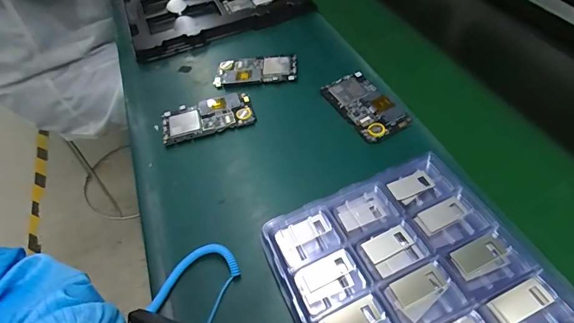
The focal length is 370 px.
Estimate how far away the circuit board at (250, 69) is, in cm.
58.0
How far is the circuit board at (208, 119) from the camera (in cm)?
52.4
